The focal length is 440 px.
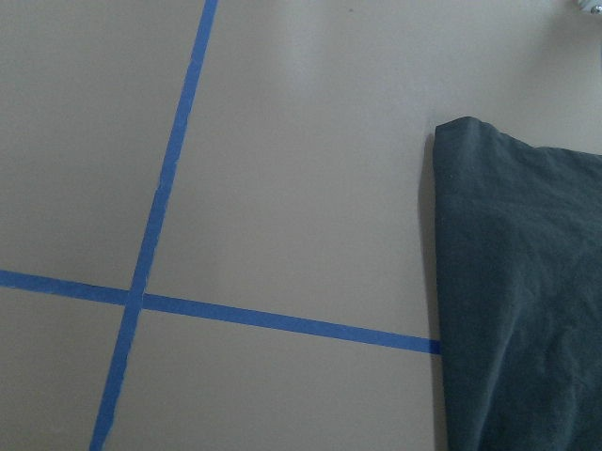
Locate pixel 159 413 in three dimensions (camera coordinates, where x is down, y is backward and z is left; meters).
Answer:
(0.114, -0.267, 0.087)

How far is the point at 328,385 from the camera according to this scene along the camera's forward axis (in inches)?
11.59

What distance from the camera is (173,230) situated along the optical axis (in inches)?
11.83

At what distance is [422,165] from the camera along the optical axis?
364 mm

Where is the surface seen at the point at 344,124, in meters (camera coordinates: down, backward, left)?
(-0.085, -0.357, -0.035)

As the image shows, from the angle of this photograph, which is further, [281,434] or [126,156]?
[126,156]

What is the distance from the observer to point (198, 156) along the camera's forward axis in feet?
1.05

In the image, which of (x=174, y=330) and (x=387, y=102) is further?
(x=387, y=102)

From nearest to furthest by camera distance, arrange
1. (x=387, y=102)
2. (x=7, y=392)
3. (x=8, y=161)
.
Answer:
(x=7, y=392), (x=8, y=161), (x=387, y=102)

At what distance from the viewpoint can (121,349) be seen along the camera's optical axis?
27.2 centimetres

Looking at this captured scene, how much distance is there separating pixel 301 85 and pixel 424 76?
0.383 ft

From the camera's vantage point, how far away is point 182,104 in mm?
329

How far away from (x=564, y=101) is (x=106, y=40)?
0.41 meters

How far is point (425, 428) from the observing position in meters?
0.30

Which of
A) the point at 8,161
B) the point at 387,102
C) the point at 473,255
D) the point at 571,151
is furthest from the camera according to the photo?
the point at 571,151

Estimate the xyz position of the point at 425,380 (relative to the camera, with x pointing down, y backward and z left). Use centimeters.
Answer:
(10.8, -31.1, -8.8)

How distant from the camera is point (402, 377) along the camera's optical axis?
308mm

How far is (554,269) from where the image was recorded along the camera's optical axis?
350mm

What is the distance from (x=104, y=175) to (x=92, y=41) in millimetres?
109

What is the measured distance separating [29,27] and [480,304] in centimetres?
38.9

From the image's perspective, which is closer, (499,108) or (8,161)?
(8,161)

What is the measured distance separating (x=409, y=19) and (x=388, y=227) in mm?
209

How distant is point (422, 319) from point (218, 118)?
215 mm
